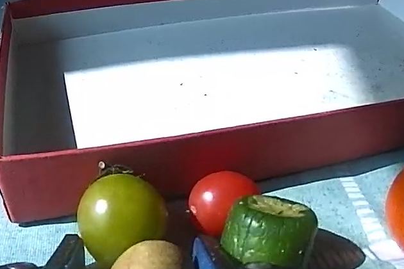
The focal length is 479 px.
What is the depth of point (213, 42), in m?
0.32
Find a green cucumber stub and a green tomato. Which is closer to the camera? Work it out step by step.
Green cucumber stub: at (269, 239), depth ≈ 12.5 cm
Green tomato: at (122, 217), depth ≈ 15.7 cm
Comparison: 12.5 < 15.7
Answer: green cucumber stub
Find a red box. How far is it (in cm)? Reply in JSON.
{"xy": [218, 152], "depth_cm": 18.8}
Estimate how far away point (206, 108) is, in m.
0.25
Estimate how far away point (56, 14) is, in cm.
33.1
